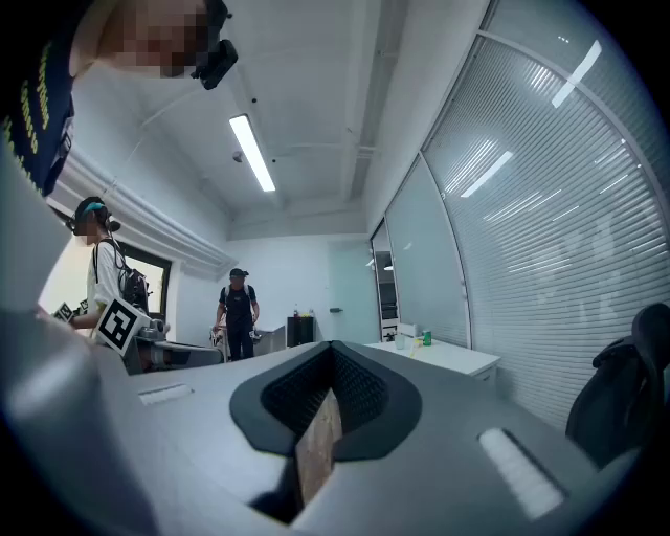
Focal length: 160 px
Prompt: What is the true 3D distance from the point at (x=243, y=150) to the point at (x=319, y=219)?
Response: 2.02 metres

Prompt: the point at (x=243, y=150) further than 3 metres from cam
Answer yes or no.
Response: no

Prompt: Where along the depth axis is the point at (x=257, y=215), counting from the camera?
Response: 3.33 metres

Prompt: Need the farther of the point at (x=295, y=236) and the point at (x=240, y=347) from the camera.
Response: the point at (x=295, y=236)

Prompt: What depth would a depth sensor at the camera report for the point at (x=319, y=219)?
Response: 3.33 metres

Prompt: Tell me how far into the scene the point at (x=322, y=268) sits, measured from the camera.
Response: 3.02 metres

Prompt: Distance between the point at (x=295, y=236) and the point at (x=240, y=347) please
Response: 2.25 metres

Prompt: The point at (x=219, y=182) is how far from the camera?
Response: 2.49 metres

